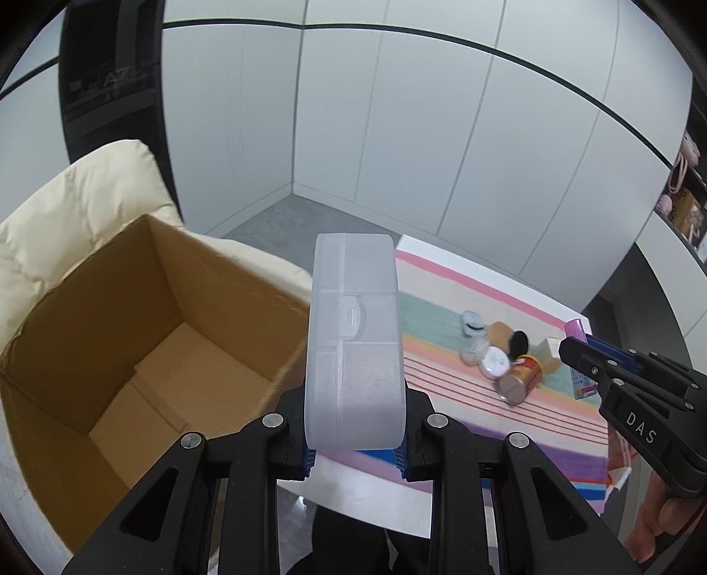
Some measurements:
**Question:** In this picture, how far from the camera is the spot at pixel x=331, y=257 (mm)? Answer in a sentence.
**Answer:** Relative to the camera, the spot at pixel x=331, y=257 sits at a depth of 92 millimetres.

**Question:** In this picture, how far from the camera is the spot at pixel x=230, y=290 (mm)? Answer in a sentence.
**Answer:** Relative to the camera, the spot at pixel x=230, y=290 sits at a depth of 264 millimetres.

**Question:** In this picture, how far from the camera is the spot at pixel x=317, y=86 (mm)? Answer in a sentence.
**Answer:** Relative to the camera, the spot at pixel x=317, y=86 sits at a depth of 1087 millimetres.

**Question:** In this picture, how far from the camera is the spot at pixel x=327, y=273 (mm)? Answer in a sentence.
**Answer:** Relative to the camera, the spot at pixel x=327, y=273 sits at a depth of 90 millimetres.

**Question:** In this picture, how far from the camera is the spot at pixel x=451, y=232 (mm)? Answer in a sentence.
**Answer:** Relative to the camera, the spot at pixel x=451, y=232 sits at a depth of 1265 millimetres.

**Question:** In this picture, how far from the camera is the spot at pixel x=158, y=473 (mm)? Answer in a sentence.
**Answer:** Relative to the camera, the spot at pixel x=158, y=473 sits at a depth of 45 millimetres.

